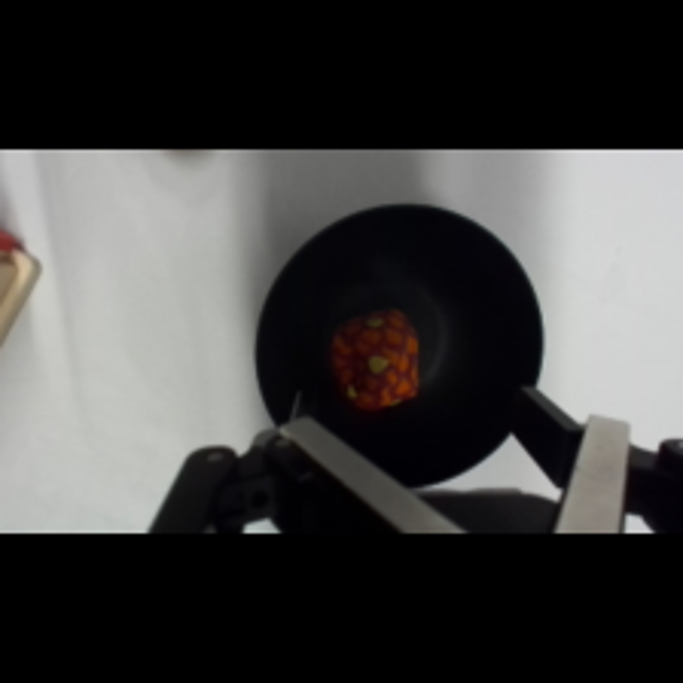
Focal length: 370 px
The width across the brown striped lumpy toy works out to 6 cm.
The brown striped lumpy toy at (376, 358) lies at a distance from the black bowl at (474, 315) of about 8 cm.
